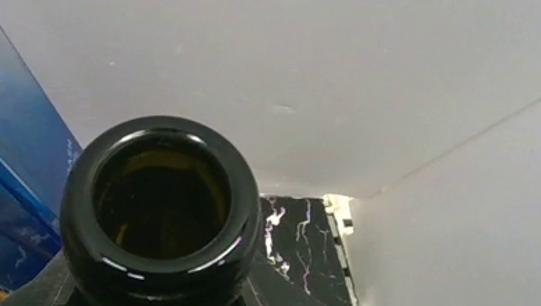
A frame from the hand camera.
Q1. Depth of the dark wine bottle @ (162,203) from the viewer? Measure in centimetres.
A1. 11.4 cm

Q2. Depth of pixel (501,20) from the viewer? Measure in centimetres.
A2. 36.1 cm

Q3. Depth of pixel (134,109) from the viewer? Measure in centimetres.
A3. 37.2 cm

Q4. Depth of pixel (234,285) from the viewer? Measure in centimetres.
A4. 9.8 cm

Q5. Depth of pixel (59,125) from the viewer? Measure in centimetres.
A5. 26.4 cm

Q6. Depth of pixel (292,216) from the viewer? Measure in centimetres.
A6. 52.4 cm

